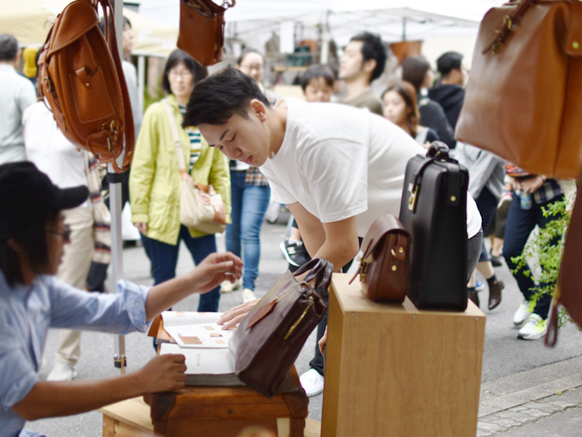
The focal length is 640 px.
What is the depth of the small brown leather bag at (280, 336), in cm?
165.5
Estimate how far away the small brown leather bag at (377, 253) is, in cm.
167.6
